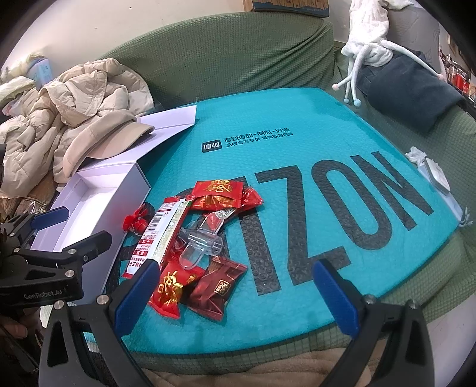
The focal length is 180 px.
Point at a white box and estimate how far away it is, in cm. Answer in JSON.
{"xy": [106, 191], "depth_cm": 31.0}
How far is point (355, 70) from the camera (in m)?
0.297
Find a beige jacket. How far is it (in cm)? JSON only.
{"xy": [96, 97], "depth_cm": 39.1}
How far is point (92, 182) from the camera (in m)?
0.311
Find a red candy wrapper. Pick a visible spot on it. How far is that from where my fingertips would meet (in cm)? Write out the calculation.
Where the fingertips would meet: at (237, 258), depth ≈ 12.9 cm
Red candy wrapper: at (212, 195), depth ≈ 23.7 cm
Forward = object depth − fingertip depth = 23.7 − 12.9 = 10.8 cm
Right of the fingertips ≈ -3.2 cm
Down from the fingertips ≈ -5.2 cm
Straight-line distance = √(forward² + right² + down²) = √(10.8² + (-3.2)² + (-5.2)²) = 12.4 cm
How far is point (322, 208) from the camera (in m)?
0.226
